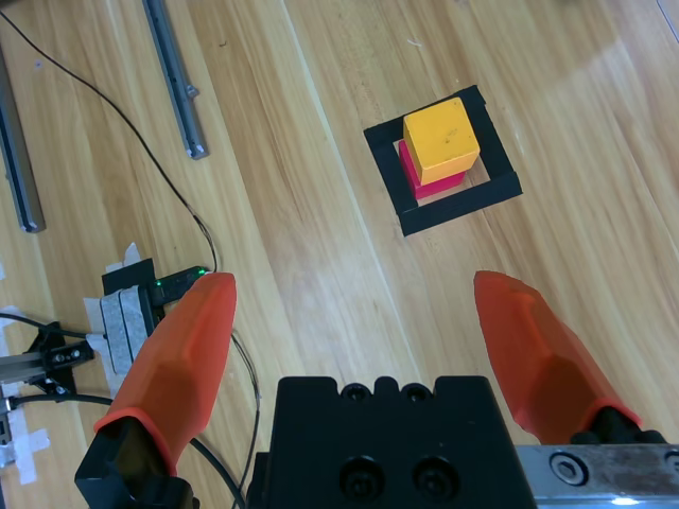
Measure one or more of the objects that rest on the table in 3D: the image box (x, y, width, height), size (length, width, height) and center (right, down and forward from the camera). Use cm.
black electronic device: [102, 259, 106, 76]; [9.5, 7.2, 2.0]; [-17.7, 2.3, 37.9] cm

